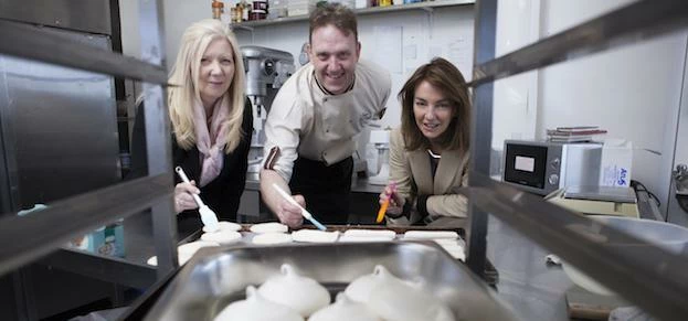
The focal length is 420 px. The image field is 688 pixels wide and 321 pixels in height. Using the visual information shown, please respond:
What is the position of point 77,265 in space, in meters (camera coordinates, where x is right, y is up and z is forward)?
(-0.67, -0.27, 1.05)

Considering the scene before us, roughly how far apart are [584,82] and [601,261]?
252cm

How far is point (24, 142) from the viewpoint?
2.20 metres

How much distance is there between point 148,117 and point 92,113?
88.6 inches

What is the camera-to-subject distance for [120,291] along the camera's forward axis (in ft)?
7.36

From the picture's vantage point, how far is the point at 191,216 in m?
1.68

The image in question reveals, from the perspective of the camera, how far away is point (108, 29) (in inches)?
102

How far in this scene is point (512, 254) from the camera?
1077mm

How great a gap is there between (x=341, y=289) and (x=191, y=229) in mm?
1047

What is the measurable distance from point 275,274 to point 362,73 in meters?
1.67

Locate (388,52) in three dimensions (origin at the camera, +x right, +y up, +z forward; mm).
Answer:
(309, 756, 2916)

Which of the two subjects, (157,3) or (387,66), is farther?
(387,66)

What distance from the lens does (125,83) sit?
3.13 meters

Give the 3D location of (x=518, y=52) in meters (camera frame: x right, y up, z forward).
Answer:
(0.18, 0.11, 0.43)

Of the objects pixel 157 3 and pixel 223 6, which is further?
pixel 223 6

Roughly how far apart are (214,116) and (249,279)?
4.42 feet

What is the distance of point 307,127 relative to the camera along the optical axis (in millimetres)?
1943

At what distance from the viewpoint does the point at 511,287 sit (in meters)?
0.88

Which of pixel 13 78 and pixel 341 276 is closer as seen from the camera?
pixel 341 276

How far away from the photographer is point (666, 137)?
2.22 m

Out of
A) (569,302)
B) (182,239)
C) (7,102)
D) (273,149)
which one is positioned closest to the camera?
(569,302)

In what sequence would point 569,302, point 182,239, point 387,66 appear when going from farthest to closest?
1. point 387,66
2. point 182,239
3. point 569,302

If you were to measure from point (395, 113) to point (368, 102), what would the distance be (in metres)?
0.82
